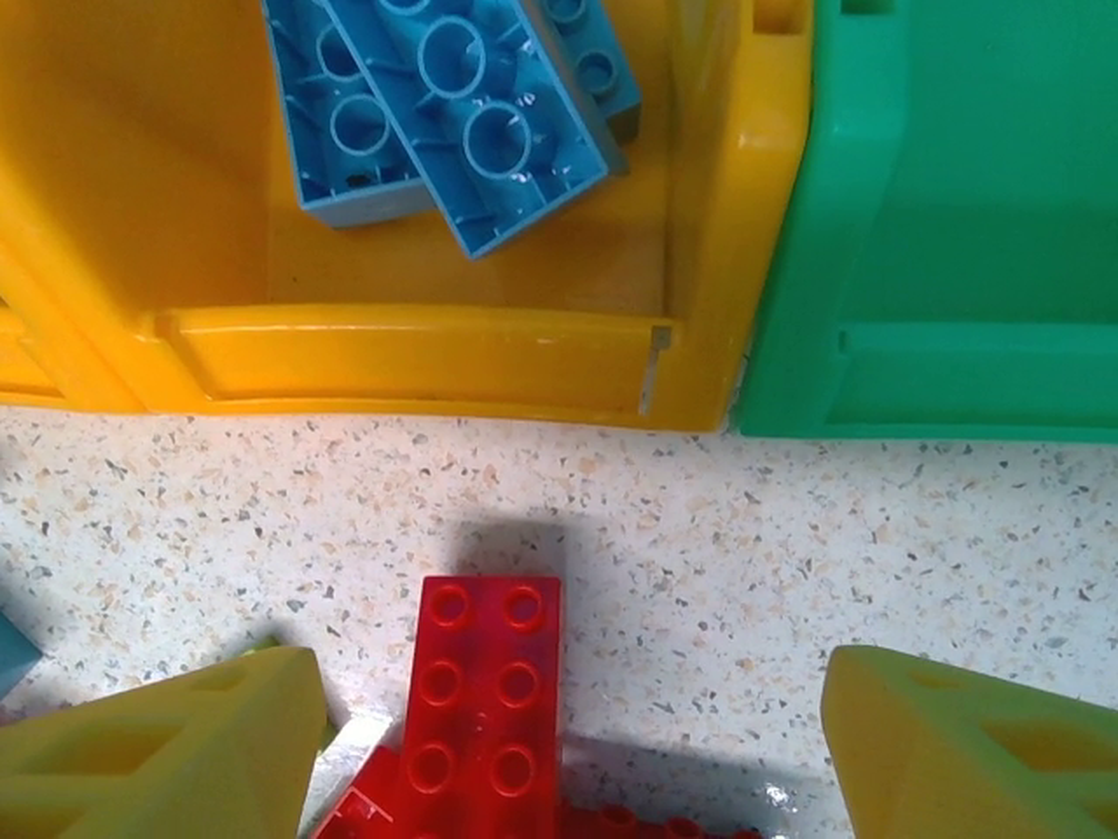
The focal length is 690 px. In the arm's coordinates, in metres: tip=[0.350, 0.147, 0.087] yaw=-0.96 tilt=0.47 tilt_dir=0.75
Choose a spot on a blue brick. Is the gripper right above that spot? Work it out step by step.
Blue brick: at (18, 651)
Going straight down, the gripper lands at: (590, 568)
Offset right in the picture ≈ -0.150 m
Offset up in the picture ≈ -0.023 m
Picture right, in the arm's axes = (cos(yaw), sin(yaw)) = (cos(-0.96), sin(-0.96)) = (0.574, -0.819)
Picture up, in the arm's axes = (-sin(yaw), cos(yaw)) = (0.819, 0.574)
Move = offset right × picture right + offset up × picture up = -0.150 × (0.574, -0.819) + (-0.023) × (0.819, 0.574) = (-0.105, 0.110) m
Goal = tip + move = (0.350, 0.147) + (-0.105, 0.110) = (0.245, 0.257) m
Length of the move = √((-0.105)² + 0.110²) = 0.152 m
Lined up (within 0.02 m)? 0.152 ≥ 0.02, so no
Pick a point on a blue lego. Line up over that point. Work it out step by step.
Blue lego: at (495, 121)
Going straight down, the gripper lands at: (590, 568)
Offset right in the picture ≈ -0.015 m
Offset up in the picture ≈ 0.090 m
Picture right, in the arm's axes = (cos(yaw), sin(yaw)) = (cos(-0.96), sin(-0.96)) = (0.574, -0.819)
Picture up, in the arm's axes = (-sin(yaw), cos(yaw)) = (0.819, 0.574)
Move = offset right × picture right + offset up × picture up = -0.015 × (0.574, -0.819) + 0.090 × (0.819, 0.574) = (0.065, 0.064) m
Goal = tip + move = (0.350, 0.147) + (0.065, 0.064) = (0.415, 0.211) m
Length of the move = √(0.065² + 0.064²) = 0.091 m
Lined up before the move (within 0.02 m)? 0.091 ≥ 0.02, so no
